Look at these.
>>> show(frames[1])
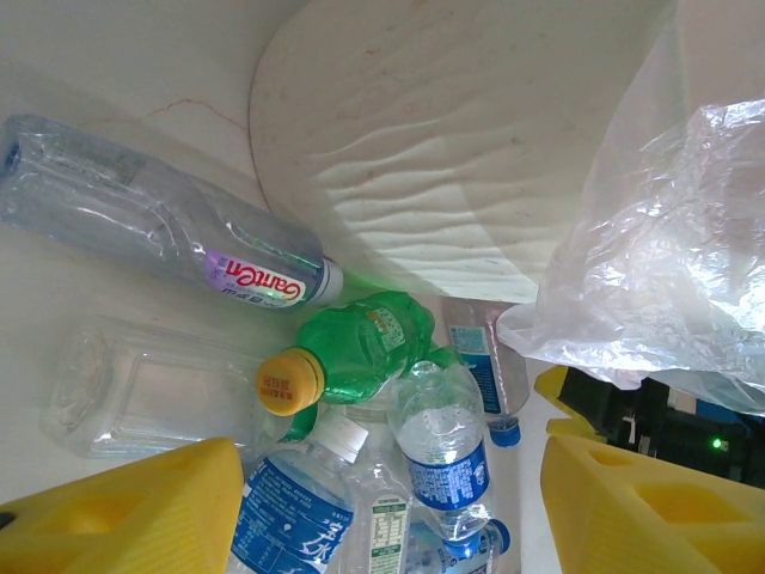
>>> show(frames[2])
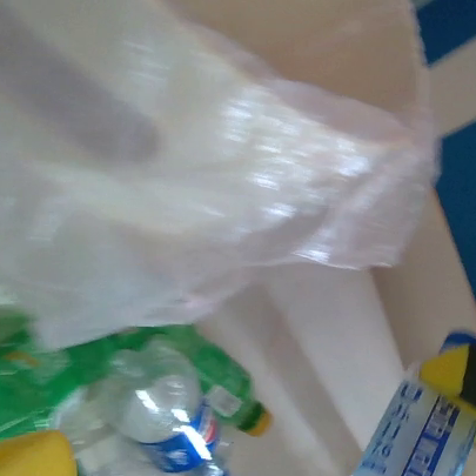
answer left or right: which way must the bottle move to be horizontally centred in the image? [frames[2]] right
